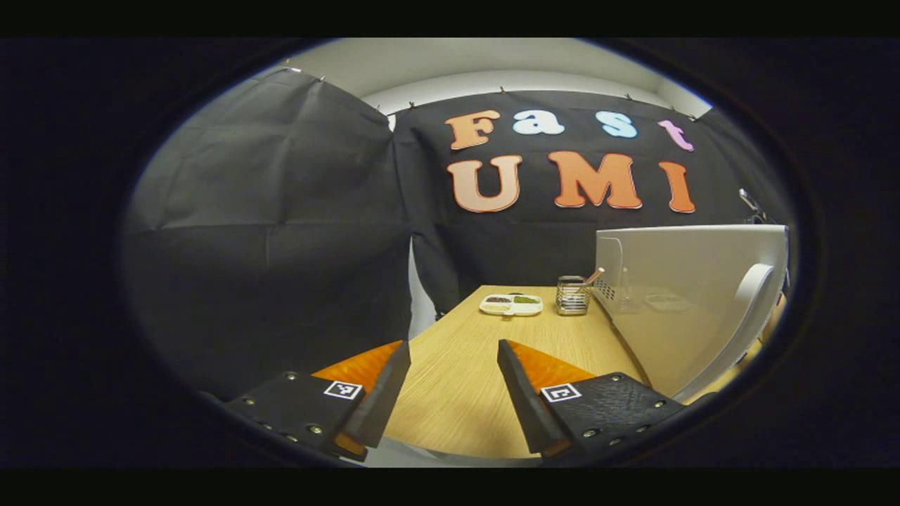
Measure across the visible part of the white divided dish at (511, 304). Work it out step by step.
Physical size ≈ 17.8 cm
Edge pixels: (479, 304), (543, 304)
Size in pixels = 543 − 479 = 64 px
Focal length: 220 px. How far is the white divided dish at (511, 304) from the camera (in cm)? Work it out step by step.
Depth = focal length × physical size / size in pixels = 220 × 17.8 / 64 = 61.2 cm
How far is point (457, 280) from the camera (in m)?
1.123
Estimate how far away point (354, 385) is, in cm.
7.5
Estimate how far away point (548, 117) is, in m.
0.768
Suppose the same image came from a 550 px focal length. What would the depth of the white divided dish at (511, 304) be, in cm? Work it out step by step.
Depth = focal length × physical size / size in pixels = 550 × 17.8 / 64 = 153.0 cm
